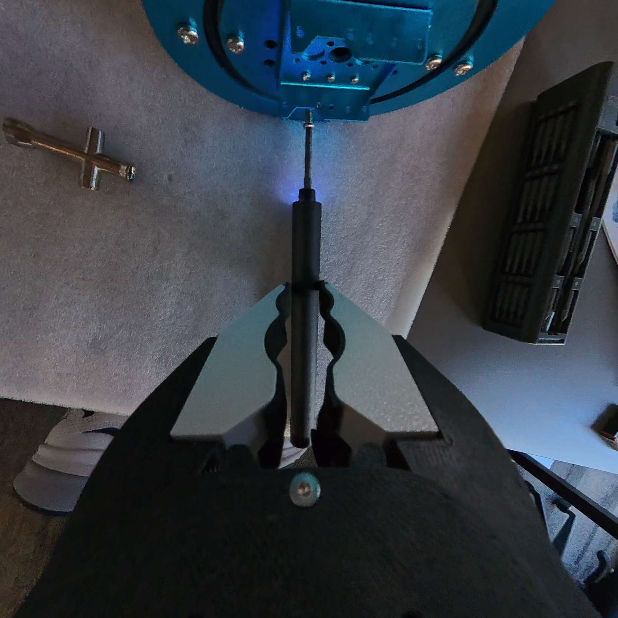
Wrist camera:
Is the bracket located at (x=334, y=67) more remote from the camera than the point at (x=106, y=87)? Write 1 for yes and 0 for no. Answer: 0
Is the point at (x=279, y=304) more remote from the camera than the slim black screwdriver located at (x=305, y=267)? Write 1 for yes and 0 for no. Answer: 0
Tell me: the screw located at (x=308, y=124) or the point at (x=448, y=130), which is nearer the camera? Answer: screw located at (x=308, y=124)
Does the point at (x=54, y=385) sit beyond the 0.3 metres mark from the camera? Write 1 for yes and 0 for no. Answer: 0
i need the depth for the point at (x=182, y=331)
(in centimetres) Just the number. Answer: 15.1
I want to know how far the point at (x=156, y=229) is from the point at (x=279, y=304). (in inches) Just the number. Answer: 3.2
